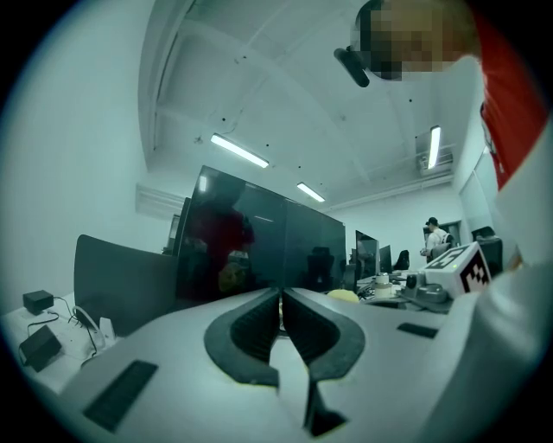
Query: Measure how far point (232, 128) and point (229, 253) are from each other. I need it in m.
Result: 2.995 m
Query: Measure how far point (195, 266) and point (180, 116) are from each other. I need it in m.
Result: 3.126 m
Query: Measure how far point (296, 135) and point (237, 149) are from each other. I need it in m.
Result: 1.297 m
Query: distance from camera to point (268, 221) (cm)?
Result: 35.0 cm
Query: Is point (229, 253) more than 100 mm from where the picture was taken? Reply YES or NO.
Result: YES
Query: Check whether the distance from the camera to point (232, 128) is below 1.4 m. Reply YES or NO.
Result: NO
